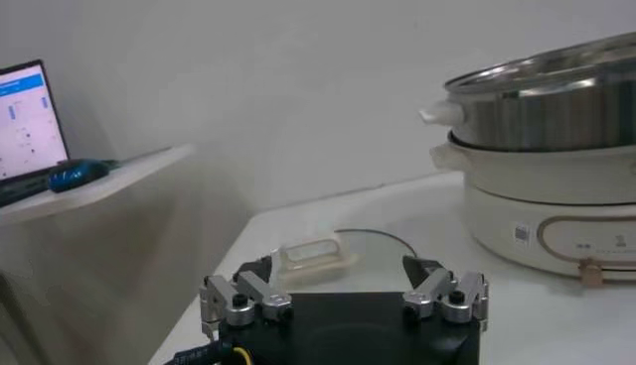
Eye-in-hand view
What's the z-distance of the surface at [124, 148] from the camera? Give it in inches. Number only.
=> 32.6
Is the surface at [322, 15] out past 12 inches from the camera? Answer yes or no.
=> Yes
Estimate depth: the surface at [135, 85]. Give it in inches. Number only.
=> 30.4
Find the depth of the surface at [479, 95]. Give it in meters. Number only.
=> 0.347
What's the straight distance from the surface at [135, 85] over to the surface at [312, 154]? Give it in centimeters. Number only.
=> 45.0
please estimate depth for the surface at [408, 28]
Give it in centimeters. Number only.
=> 66.5
